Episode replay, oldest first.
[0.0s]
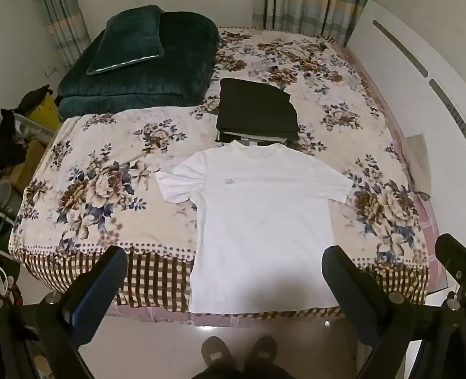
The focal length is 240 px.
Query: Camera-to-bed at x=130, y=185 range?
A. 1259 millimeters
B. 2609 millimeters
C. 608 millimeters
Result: C
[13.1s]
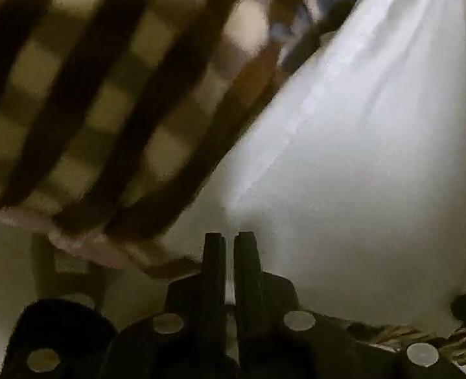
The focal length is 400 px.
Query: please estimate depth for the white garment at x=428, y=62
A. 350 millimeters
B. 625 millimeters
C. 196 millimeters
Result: C
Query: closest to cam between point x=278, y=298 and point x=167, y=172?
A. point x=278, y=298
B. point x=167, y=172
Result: A
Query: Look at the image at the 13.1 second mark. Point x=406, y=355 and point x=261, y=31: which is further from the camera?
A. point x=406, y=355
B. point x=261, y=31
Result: B
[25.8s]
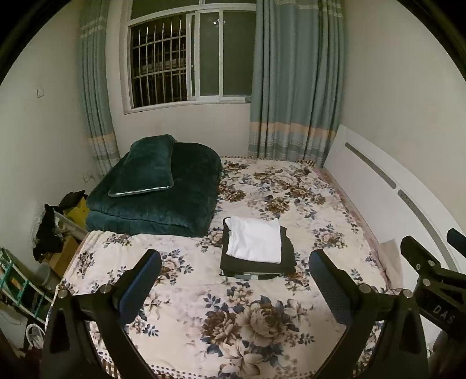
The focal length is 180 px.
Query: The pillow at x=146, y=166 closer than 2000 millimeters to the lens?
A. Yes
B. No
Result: A
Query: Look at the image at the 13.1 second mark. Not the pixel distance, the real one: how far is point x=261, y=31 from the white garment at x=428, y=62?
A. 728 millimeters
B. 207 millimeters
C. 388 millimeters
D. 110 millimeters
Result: D
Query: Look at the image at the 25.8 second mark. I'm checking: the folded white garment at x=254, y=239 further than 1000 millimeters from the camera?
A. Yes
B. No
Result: B
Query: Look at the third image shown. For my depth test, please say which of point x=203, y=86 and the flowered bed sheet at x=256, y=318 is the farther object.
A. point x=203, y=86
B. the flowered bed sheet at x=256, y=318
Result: A
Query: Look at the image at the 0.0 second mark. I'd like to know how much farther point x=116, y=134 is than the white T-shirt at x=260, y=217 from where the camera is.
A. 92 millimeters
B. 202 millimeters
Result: B
